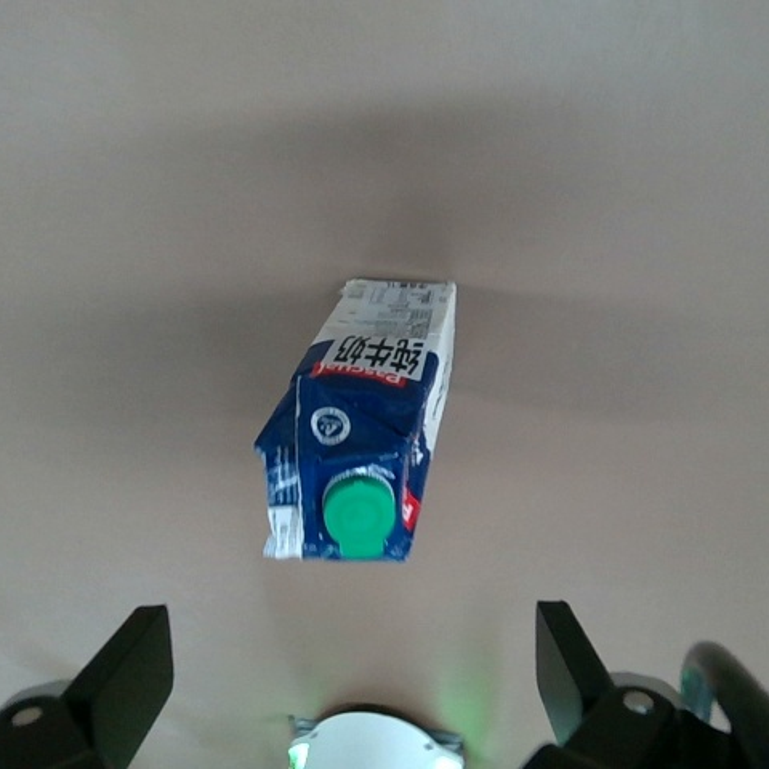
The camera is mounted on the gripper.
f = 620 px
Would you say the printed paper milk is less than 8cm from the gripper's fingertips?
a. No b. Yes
a.
